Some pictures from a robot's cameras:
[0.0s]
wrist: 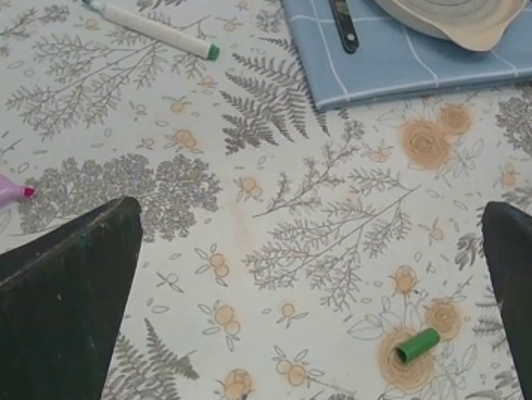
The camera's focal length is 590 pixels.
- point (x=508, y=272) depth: 12.9 cm
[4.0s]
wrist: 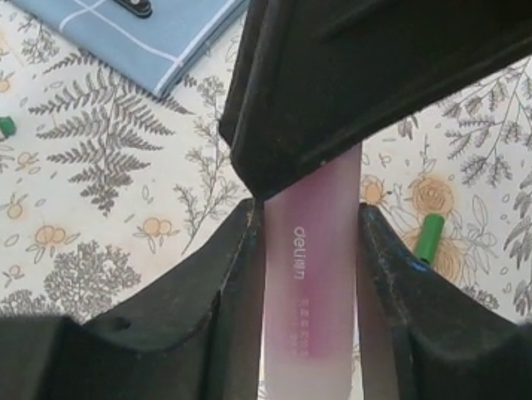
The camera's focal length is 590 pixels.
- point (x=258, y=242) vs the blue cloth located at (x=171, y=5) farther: the blue cloth located at (x=171, y=5)
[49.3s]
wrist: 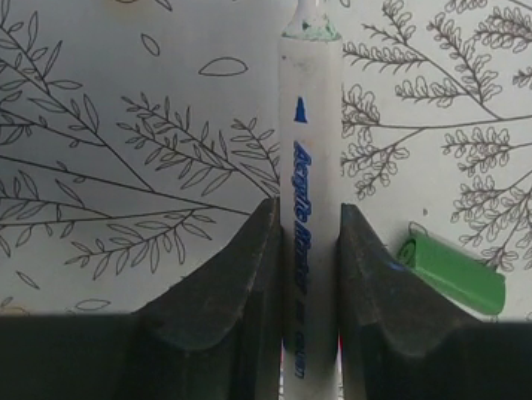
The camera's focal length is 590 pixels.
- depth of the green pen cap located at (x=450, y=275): 15.8 cm
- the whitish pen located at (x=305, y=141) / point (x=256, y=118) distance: 4.2 cm
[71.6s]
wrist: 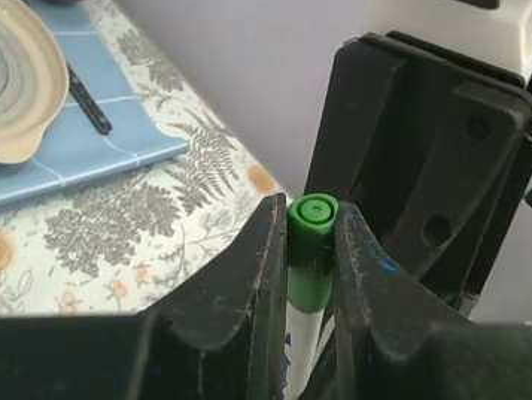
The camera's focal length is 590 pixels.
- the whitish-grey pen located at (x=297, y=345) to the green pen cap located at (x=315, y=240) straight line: 4.1 cm
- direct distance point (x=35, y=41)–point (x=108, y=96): 8.4 cm
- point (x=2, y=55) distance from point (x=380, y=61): 41.9 cm
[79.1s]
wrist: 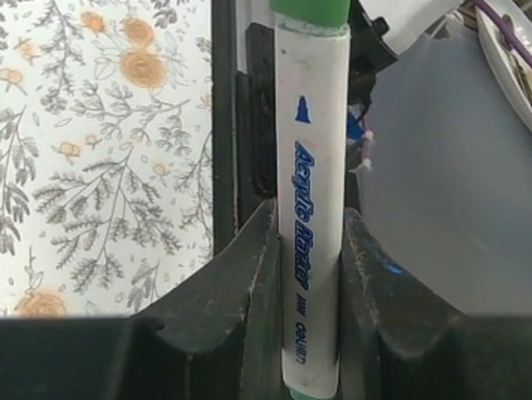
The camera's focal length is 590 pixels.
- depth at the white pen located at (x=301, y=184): 11.3 cm
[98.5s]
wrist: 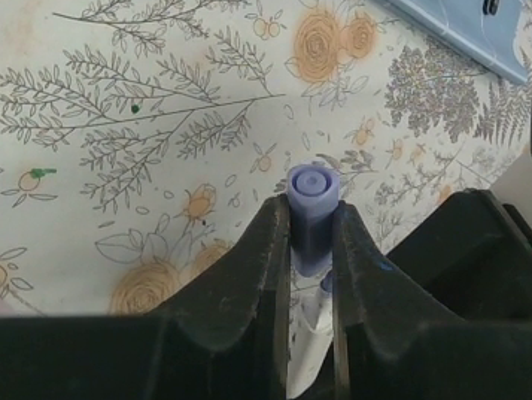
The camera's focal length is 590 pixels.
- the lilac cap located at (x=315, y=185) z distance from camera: 13.7 cm
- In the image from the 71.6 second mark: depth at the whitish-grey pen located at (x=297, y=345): 16.3 cm
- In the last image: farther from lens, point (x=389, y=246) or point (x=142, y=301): point (x=389, y=246)
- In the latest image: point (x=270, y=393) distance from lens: 9.1 cm
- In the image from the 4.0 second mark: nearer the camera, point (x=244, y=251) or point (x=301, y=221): point (x=244, y=251)
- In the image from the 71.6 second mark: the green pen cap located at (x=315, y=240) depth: 13.5 cm
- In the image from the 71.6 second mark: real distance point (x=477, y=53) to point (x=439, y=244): 6.4 cm
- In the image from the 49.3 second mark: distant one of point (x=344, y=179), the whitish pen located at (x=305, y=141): point (x=344, y=179)
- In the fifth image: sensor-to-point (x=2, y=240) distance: 37.9 cm
